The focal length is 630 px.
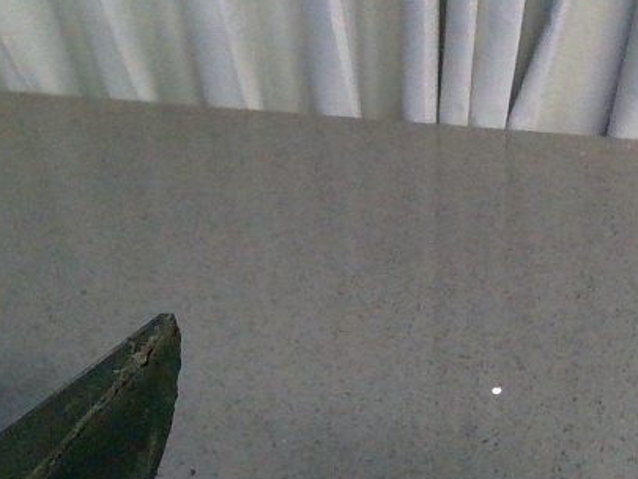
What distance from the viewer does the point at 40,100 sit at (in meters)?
0.788

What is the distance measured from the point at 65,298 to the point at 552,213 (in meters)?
0.385

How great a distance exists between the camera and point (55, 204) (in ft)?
1.943

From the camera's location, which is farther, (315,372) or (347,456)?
(315,372)

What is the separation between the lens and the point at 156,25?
720 millimetres

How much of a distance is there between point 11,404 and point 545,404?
1.051 ft

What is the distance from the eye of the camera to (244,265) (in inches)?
19.48

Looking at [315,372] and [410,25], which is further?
[410,25]

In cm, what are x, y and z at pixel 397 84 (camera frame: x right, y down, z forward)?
(8.6, -17.0, 67.1)

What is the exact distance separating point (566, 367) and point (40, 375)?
13.04 inches

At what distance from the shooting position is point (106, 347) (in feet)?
1.438

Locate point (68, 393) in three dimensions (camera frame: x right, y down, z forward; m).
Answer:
(-0.031, 0.019, 0.084)

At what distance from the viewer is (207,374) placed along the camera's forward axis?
0.410m

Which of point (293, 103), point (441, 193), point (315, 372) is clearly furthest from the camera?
point (293, 103)

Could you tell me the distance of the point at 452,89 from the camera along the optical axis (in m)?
0.627

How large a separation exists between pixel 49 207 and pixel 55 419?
553mm

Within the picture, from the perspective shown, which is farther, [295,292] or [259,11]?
[259,11]

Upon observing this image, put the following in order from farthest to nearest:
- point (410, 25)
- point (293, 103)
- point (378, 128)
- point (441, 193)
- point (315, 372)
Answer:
1. point (293, 103)
2. point (378, 128)
3. point (410, 25)
4. point (441, 193)
5. point (315, 372)

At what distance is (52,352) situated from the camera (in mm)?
440

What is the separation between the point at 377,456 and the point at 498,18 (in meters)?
0.409

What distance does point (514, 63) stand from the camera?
581mm

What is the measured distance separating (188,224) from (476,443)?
1.007 feet

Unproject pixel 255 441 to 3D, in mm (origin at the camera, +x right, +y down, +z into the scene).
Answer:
(-34, 113, 364)
